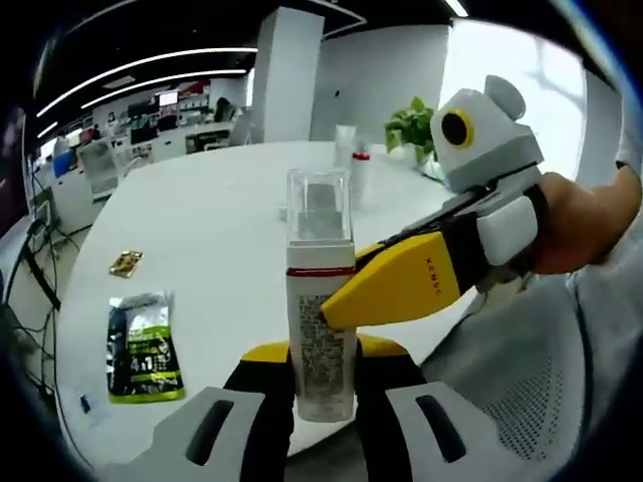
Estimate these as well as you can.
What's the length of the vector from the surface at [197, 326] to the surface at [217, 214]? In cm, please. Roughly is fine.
27 cm
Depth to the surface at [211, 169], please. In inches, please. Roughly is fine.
26 in
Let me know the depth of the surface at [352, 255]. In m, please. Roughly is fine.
0.08 m
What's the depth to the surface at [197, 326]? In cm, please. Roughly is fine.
20 cm
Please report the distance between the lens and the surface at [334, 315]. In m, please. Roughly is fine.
0.07 m
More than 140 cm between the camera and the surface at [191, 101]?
Yes
